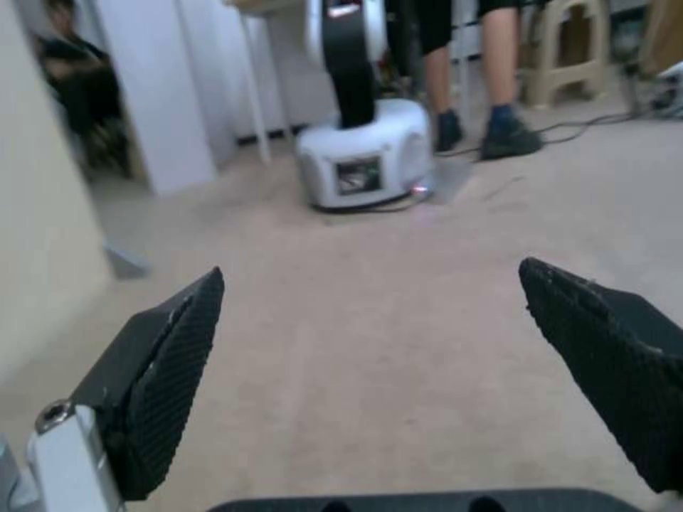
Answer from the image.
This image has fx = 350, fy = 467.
Query: Does the spot at (255, 103) sit beyond the 97 inches mark from the camera?
Result: No.
Query: Please tell me the depth of the spot at (245, 311) as seen from the camera. A rough figure will do. Spell it out.
Result: Twenty-eight inches.
Query: What's the camera's distance to the spot at (629, 164)? A rough figure will do. Spell it out.
Result: Thirty-nine inches.
Query: Need depth of the spot at (198, 72) from the camera. A rough figure will do. Spell it out.
Result: Fifty-seven inches.
Query: Please determine how far apart the spot at (629, 164) and the spot at (255, 103) are. A rough figure will do. Spell it out.
Result: Fifty-three inches.
Query: Where along the depth axis is the spot at (322, 203), counting from the camera? A rough figure will do. Spell it out.
Result: Forty-one inches.
Query: How far is the spot at (322, 203) to the spot at (22, 163)? A rough figure will do. Spell it out.
Result: Twenty-eight inches.
